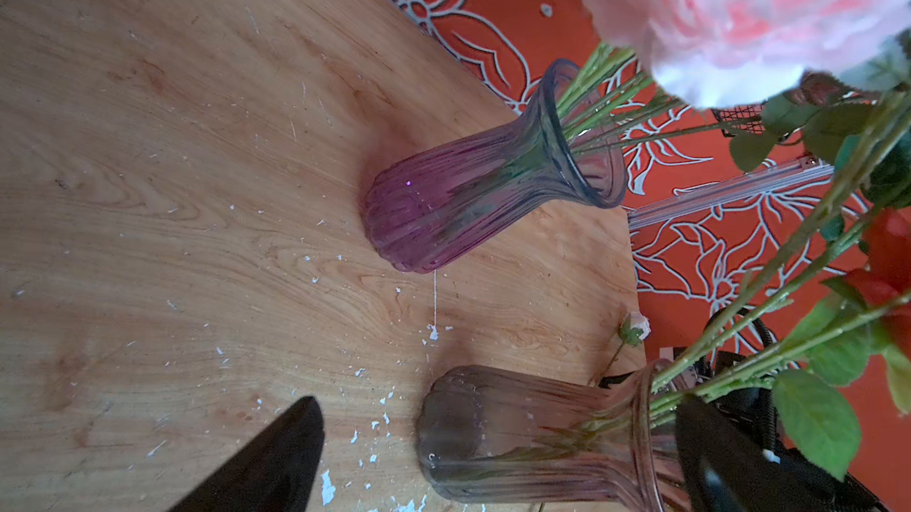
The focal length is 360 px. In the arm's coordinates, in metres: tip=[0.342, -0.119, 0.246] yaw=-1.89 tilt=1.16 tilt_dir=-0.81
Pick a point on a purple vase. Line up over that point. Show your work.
Purple vase: pixel (457, 191)
Where the gripper would land: (227, 413)
Gap right in the image ~ 0.081 m
Gap up in the image ~ 0.141 m
Image right, in the arm's axes = (cos(yaw), sin(yaw)) = (cos(-1.89), sin(-1.89)) = (-0.314, -0.949)
Image up, in the arm's axes = (-sin(yaw), cos(yaw)) = (0.949, -0.314)
Move = gap right * image right + gap up * image up = 0.081 * (-0.314, -0.949) + 0.141 * (0.949, -0.314) = (0.108, -0.121) m
Target = tip + move = (0.342, -0.119) + (0.108, -0.121) = (0.450, -0.240) m
Length of the move = sqrt(0.108**2 + (-0.121)**2) = 0.162 m
Lined up already (within 0.02 m)? 0.162 >= 0.02, so no
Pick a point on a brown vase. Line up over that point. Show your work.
Brown vase: pixel (511, 439)
Where the gripper would land: (227, 413)
Gap right in the image ~ 0.157 m
Gap up in the image ~ -0.017 m
Image right, in the arm's axes = (cos(yaw), sin(yaw)) = (cos(-1.89), sin(-1.89)) = (-0.314, -0.949)
Image up, in the arm's axes = (-sin(yaw), cos(yaw)) = (0.949, -0.314)
Move = gap right * image right + gap up * image up = 0.157 * (-0.314, -0.949) + (-0.017) * (0.949, -0.314) = (-0.065, -0.144) m
Target = tip + move = (0.342, -0.119) + (-0.065, -0.144) = (0.277, -0.263) m
Length of the move = sqrt((-0.065)**2 + (-0.144)**2) = 0.158 m
Lined up already (within 0.02 m)? 0.158 >= 0.02, so no
